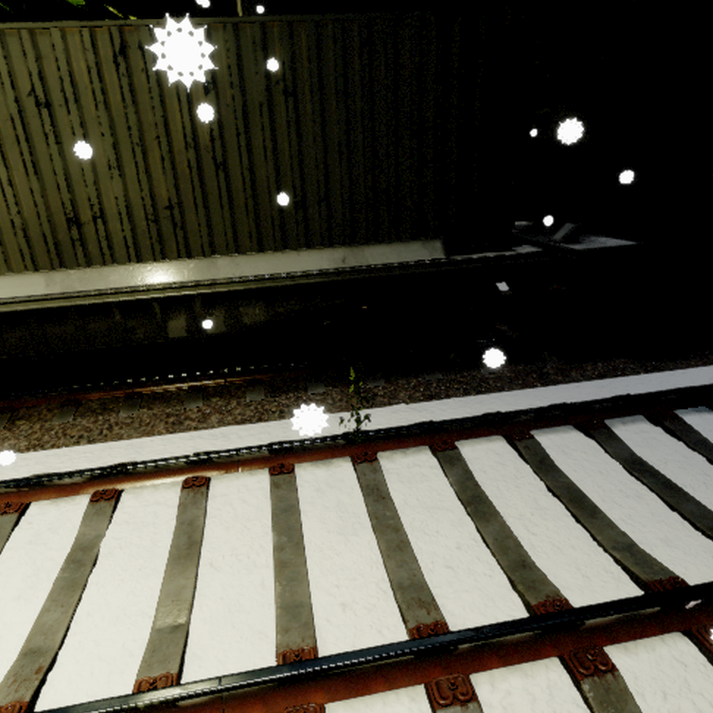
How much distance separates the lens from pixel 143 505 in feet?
13.0

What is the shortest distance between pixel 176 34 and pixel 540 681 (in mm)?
3320

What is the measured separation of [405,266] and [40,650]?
4.79 m

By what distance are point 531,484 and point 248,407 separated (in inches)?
129

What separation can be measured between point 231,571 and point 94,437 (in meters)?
2.91

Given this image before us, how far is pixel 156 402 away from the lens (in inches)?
229

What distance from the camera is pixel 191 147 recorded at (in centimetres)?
497

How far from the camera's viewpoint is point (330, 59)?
16.2ft

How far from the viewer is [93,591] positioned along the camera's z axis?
3178mm

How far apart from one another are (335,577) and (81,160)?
481cm

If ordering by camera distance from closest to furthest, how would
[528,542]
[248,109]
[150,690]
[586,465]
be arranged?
[150,690] < [528,542] < [586,465] < [248,109]

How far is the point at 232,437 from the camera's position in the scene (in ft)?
16.8

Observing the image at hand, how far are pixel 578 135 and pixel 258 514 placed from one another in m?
3.46

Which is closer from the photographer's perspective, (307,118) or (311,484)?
(311,484)

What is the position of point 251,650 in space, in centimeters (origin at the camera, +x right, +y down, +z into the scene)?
(-62, 172, 277)

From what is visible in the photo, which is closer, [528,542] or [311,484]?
[528,542]

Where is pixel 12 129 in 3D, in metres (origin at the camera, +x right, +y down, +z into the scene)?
(-3.55, -2.34, 4.60)

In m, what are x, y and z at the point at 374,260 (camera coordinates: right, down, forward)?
(0.21, -1.17, 5.67)

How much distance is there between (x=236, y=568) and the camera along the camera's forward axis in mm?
3353

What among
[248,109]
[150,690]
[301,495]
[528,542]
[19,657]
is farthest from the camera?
[248,109]

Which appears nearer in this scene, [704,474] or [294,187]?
[704,474]

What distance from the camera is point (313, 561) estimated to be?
3.39 m

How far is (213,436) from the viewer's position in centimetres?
520
